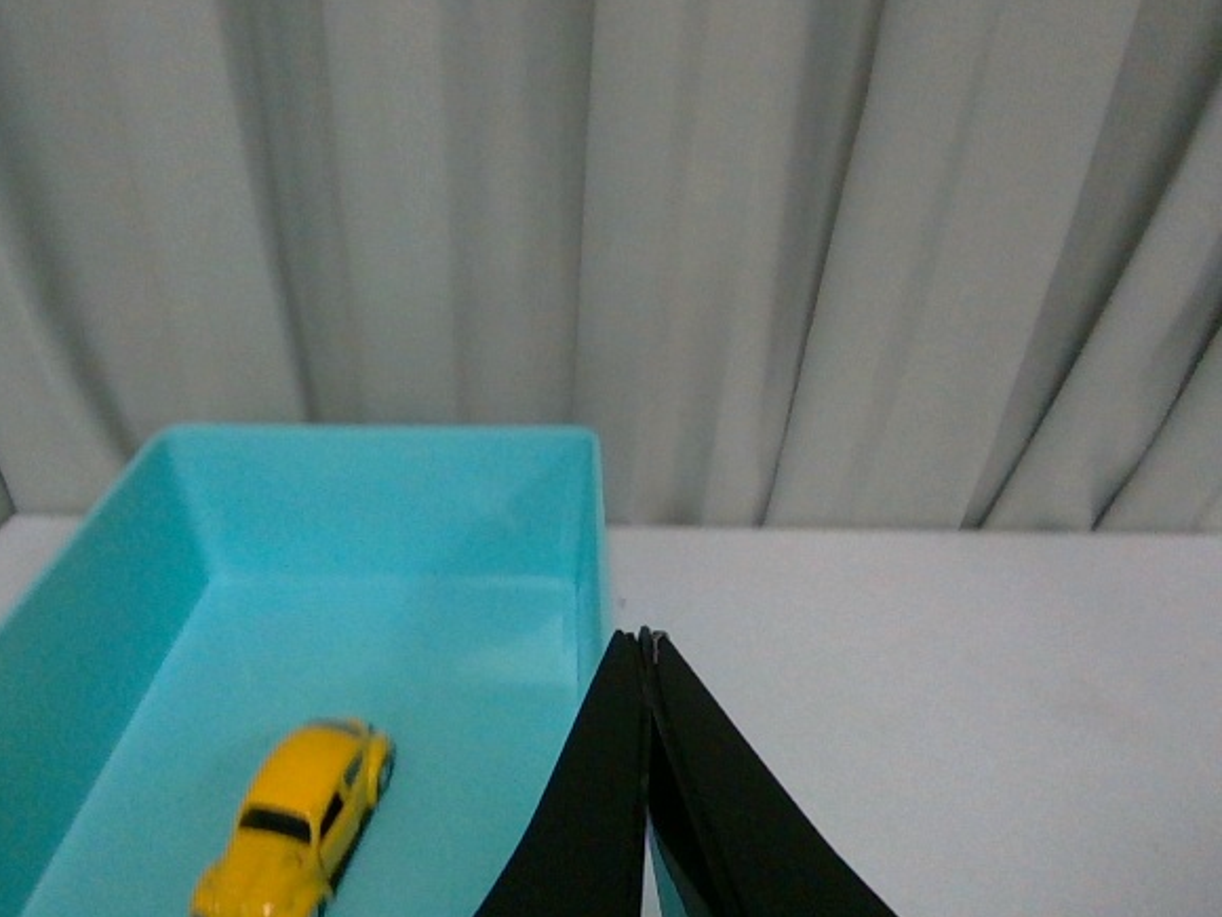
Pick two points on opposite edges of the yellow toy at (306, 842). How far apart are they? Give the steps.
True size ~ 4.5 cm
Edges: (240, 812), (345, 861)
Apparent size = sqrt((345 - 240)**2 + (861 - 812)**2) = 116 px
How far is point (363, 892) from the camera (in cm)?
33.2
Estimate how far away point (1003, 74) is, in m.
0.378
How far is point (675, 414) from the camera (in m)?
0.507
